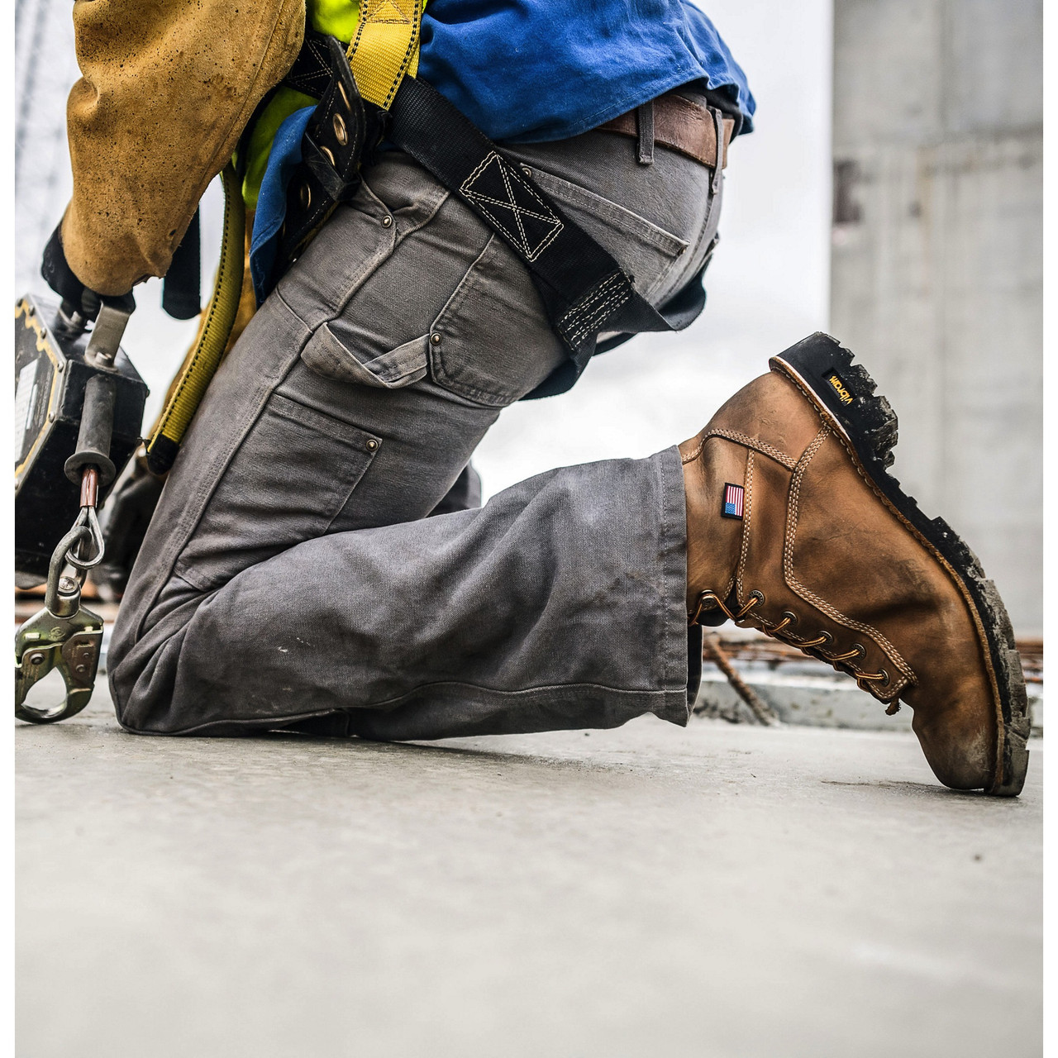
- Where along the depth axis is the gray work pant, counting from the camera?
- 81.2 cm
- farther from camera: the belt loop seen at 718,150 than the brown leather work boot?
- yes
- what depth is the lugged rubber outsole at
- 72.3 cm
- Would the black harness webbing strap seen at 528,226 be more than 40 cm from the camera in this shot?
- yes
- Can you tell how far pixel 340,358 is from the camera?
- 77.6 cm
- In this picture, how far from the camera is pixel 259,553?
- 81.1 cm
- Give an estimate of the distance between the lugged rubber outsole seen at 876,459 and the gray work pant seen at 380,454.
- 32.2 cm
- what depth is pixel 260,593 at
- 77.1 cm
